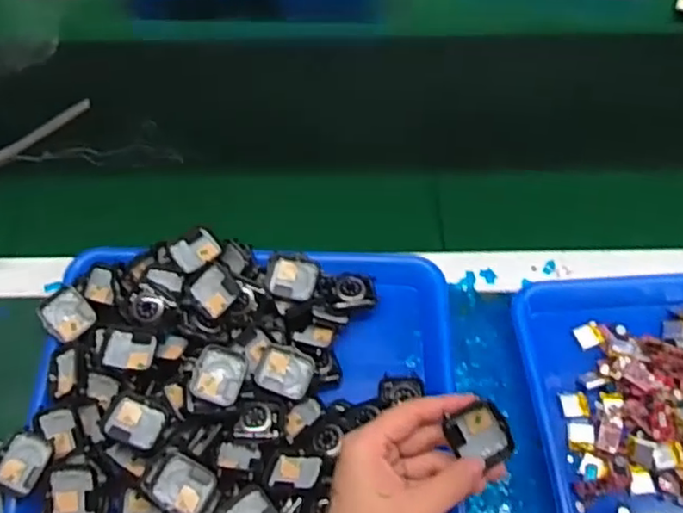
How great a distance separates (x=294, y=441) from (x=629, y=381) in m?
0.268

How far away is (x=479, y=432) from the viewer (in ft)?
1.366

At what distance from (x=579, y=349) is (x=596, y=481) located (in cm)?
10.8

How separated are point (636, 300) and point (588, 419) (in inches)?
4.83

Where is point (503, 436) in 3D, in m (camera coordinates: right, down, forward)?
(0.103, 0.115, 0.417)

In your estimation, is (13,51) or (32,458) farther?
(13,51)

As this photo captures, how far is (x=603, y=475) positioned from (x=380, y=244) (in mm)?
358

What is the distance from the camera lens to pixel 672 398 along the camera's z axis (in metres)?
0.505

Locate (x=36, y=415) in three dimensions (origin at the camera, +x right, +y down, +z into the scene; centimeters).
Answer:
(-23.0, 12.0, 47.2)

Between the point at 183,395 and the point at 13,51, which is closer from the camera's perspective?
the point at 183,395

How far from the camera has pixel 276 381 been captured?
1.645 feet

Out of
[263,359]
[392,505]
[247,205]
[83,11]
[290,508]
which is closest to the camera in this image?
[392,505]

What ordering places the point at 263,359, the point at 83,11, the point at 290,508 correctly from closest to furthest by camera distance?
the point at 290,508
the point at 263,359
the point at 83,11

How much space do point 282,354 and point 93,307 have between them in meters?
0.163

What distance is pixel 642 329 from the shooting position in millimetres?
562

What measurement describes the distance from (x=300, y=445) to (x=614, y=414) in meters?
0.247

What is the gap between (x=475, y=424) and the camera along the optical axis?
0.415m

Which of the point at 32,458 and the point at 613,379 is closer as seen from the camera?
the point at 32,458

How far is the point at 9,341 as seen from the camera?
1.868ft

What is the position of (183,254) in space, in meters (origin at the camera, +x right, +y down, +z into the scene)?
(-0.133, -0.002, 0.533)

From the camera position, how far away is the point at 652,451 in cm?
49.7

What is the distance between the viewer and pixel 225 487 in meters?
0.460

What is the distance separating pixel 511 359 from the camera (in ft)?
1.800
